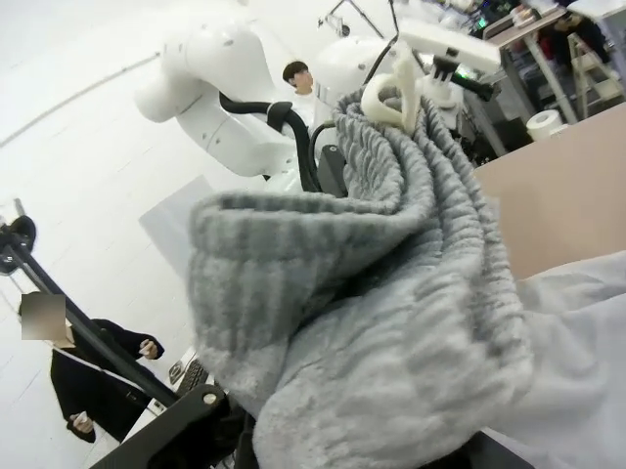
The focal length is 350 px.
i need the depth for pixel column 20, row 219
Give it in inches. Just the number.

29.6

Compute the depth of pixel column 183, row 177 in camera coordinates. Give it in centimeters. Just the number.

279.8

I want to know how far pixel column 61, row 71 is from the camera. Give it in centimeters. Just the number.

218.1

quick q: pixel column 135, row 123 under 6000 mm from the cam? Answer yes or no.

Yes.

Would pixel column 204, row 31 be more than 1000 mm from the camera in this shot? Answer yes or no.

No.

